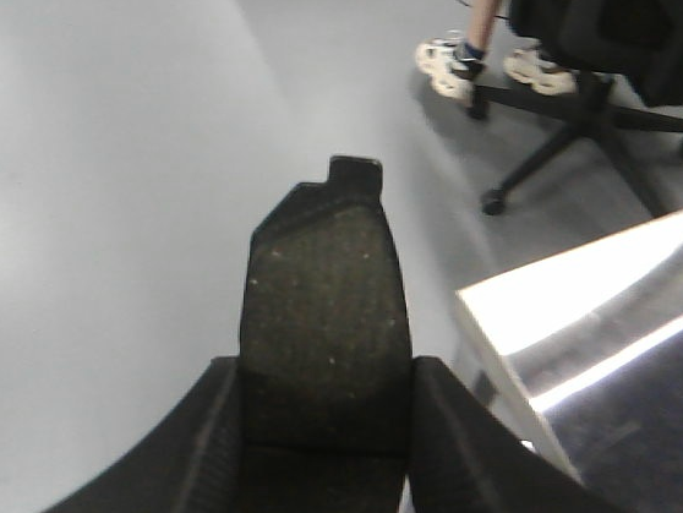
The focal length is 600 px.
direct distance pixel <291, 228>–pixel <372, 43> (feet): 6.3
shallower of pixel <146, 143> and pixel <29, 15>: pixel <146, 143>
how much farther pixel <492, 329> is than pixel <435, 430> (feet): 1.2
deeper of pixel <291, 228> and pixel <372, 43>: pixel <372, 43>
camera depth of pixel <109, 290> (feet): 4.5
